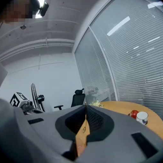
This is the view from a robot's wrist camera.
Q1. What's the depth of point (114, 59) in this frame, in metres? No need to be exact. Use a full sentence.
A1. From the viewpoint of this photo, point (114, 59) is 0.53 metres away.

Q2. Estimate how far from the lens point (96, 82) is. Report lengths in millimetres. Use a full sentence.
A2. Along the camera's viewing axis, point (96, 82) is 956 millimetres out.

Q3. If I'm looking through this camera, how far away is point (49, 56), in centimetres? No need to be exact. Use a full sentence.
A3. From where the picture was taken, point (49, 56) is about 154 centimetres away.

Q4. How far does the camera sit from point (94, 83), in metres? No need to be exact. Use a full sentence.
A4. The camera is separated from point (94, 83) by 1.03 metres.

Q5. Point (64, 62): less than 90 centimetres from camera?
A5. no

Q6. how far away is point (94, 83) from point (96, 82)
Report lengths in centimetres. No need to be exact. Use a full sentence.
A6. A string stretched from point (96, 82) to point (94, 83) would measure 8 centimetres.

